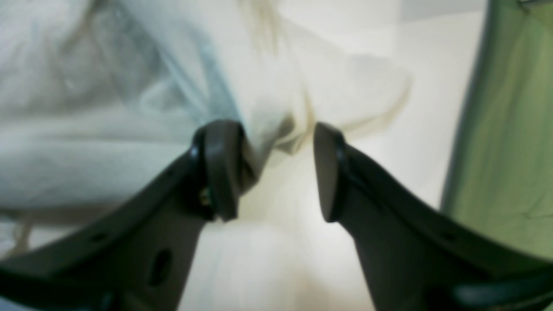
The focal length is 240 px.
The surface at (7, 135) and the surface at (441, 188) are 0.34 metres apart.
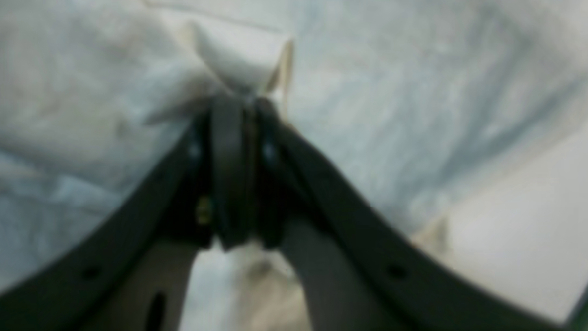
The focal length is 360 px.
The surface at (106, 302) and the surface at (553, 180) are 0.17 metres apart.
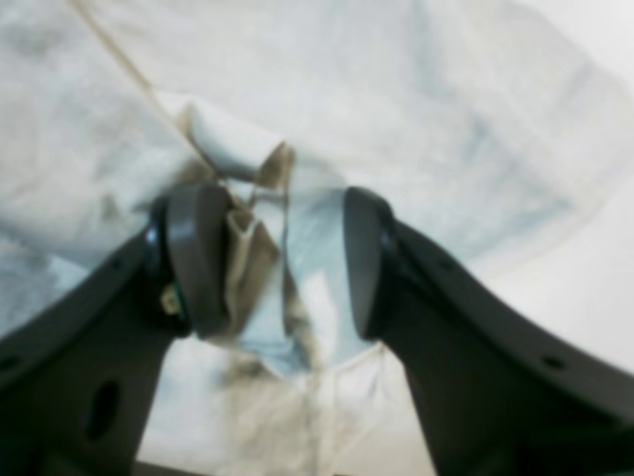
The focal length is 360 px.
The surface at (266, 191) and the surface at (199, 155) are 0.02 metres apart.
